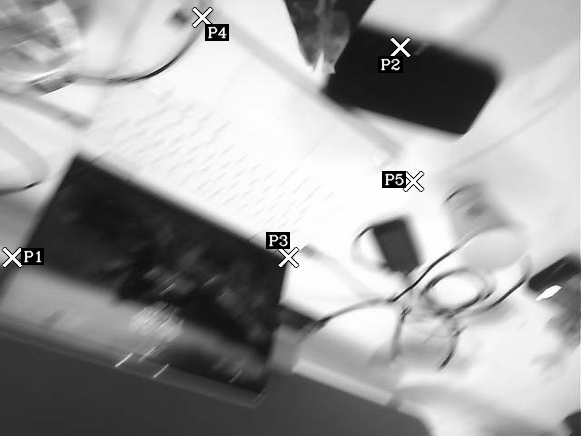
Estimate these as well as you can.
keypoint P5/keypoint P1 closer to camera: keypoint P5
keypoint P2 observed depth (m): 0.39
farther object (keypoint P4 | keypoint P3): keypoint P3
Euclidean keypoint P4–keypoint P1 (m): 0.44
